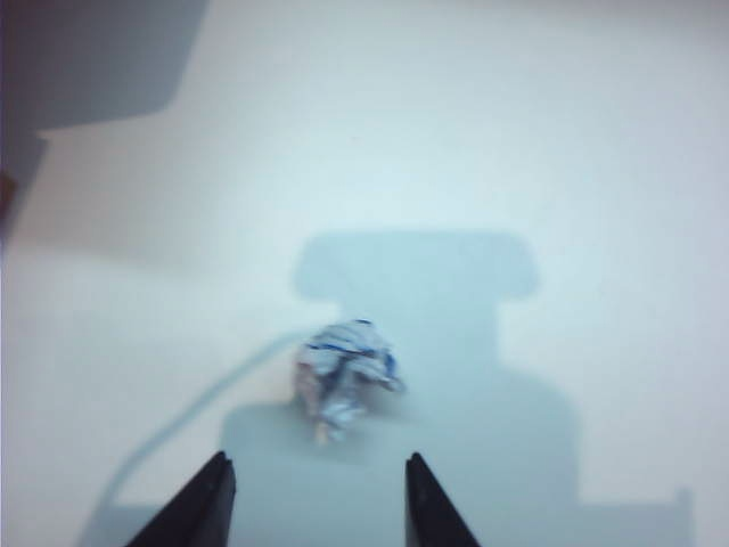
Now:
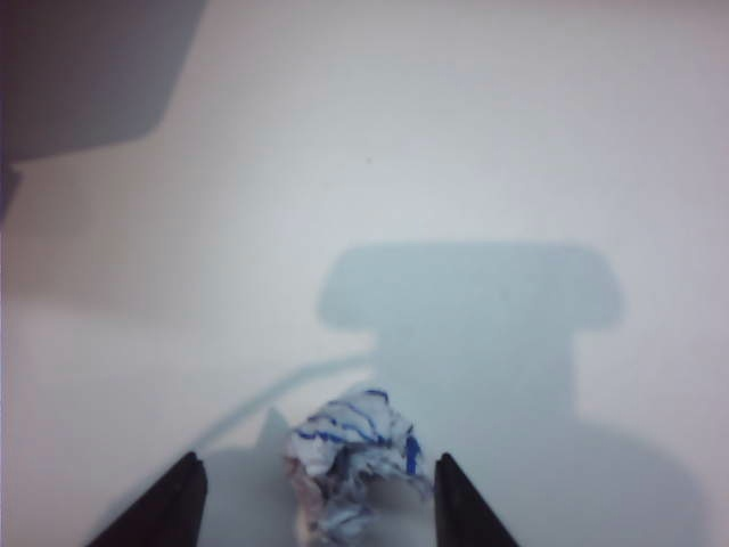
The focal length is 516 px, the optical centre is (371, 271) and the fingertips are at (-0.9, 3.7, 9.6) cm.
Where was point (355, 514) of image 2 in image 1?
[349, 406]
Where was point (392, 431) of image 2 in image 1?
[377, 346]
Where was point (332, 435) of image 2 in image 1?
[334, 346]
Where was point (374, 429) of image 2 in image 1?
[365, 343]
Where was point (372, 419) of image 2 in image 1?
[364, 336]
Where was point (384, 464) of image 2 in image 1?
[370, 368]
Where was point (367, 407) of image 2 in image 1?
[358, 329]
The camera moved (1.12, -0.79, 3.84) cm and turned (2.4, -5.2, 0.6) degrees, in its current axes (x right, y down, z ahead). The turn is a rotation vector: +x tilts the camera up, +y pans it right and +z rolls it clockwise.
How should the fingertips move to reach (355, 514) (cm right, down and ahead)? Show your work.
Same point in image 1: (349, 406)
Lens distortion: small
Corrected for the turn = (349, 406) rotated by (-2.4, 5.2, -0.6) degrees = (397, 429)
Parallax in y = 429 - 514 = -85 px
Pixels from centre = 429 - 271 = 158 px
Depth = (focal length × move down - pixels from centre × move ahead) / parallax = (516 × (-0.79) - 158 × 3.84) / (-85) = (-407.64 - 606.72) / (-85) = -1014.36 / (-85) = 11.9 cm
Right of the camera = (x - centre x) × depth / focal length = (355 - 371) × 11.9 / 516 = -0.4 cm
Down from the camera = (y - centre y) × depth / focal length = (514 - 271) × 11.9 / 516 = 5.6 cm
Offset = (right, down, depth) - fingertips = (-0.4, 5.6, 11.9) - (-0.9, 3.7, 9.6) = (0.5, 1.9, 2.3) cm
Would closing now pinch that exact spot? no
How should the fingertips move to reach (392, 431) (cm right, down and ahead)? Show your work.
Same point in image 1: (377, 346)
Lens distortion: small
Corrected for the turn = (377, 346) rotated by (-2.4, 5.2, -0.6) degrees = (425, 368)
Parallax in y = 368 - 431 = -63 px
Pixels from centre = 368 - 271 = 97 px
Depth = (focal length × move down - pixels from centre × move ahead) / parallax = (516 × (-0.79) - 97 × 3.84) / (-63) = (-407.64 - 372.48) / (-63) = -780.12 / (-63) = 12.4 cm
Right of the camera = (x - centre x) × depth / focal length = (392 - 371) × 12.4 / 516 = 0.5 cm
Down from the camera = (y - centre y) × depth / focal length = (431 - 271) × 12.4 / 516 = 3.8 cm
Offset = (right, down, depth) - fingertips = (0.5, 3.8, 12.4) - (-0.9, 3.7, 9.6) = (1.4, 0.1, 2.8) cm
Would closing now pinch that exact spot? no
